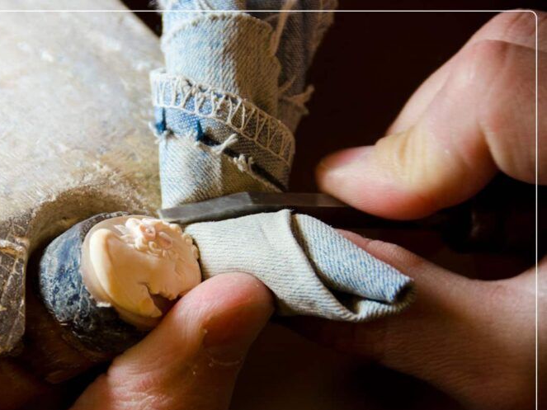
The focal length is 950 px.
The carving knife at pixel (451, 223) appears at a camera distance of 237 mm.
